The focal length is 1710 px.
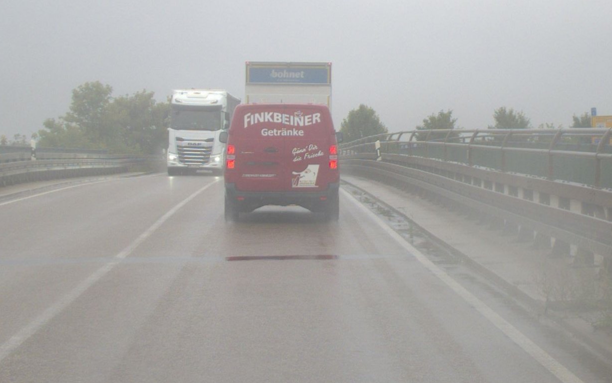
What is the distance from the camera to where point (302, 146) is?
26331 millimetres

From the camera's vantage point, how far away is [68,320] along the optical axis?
43.8 feet

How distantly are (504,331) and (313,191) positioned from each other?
44.7 feet

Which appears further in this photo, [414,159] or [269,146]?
[414,159]

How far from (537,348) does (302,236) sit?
14907mm

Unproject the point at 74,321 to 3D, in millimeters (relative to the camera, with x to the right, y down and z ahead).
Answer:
(-1810, 1003, 13412)

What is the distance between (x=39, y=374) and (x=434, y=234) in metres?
14.8

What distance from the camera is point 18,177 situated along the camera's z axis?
42.7 metres

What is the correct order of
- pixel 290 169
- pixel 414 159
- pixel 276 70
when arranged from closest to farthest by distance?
pixel 290 169, pixel 414 159, pixel 276 70

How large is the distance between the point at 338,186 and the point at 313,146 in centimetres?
72

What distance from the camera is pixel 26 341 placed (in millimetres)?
12052

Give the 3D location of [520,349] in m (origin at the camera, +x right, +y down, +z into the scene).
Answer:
(1.47, 1.07, 11.72)

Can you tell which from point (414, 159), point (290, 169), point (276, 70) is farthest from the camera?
point (276, 70)

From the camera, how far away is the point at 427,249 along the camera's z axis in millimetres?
21072

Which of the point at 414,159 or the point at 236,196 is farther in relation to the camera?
the point at 414,159

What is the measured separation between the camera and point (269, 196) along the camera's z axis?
1040 inches

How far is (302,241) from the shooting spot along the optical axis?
2644 cm

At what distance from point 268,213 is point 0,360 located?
50.6 ft

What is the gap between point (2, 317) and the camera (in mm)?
13592

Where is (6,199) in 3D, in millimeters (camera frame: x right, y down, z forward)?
(-6142, 156, 35155)

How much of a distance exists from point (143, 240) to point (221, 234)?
1.56 metres

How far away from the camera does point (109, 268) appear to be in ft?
60.2
